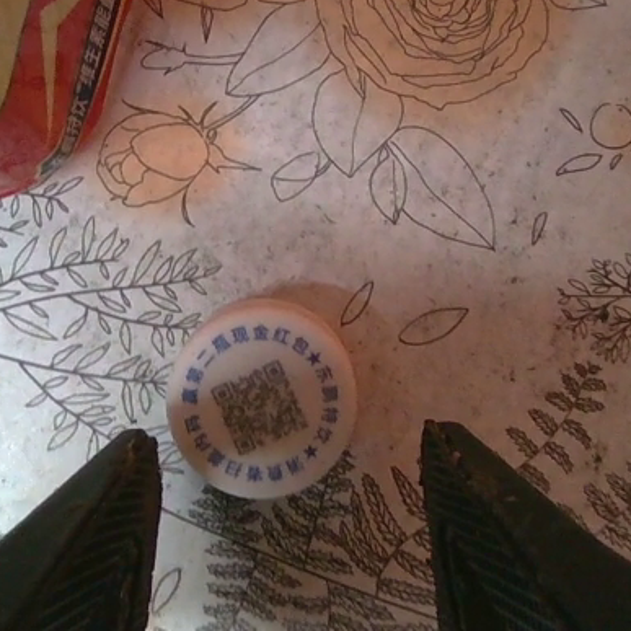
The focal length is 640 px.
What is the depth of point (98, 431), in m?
0.108
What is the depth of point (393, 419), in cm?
10.8
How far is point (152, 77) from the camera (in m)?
0.109
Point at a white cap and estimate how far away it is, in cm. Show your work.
Pixel: (263, 398)
Edges: (194, 468), (331, 331)
Apparent size = sqrt((331 - 194)^2 + (468 - 331)^2) = 194 px
Physical size: about 3.0 cm
Depth = focal length * physical size / apparent size = 640 * 3.0 / 194 = 9.9 cm
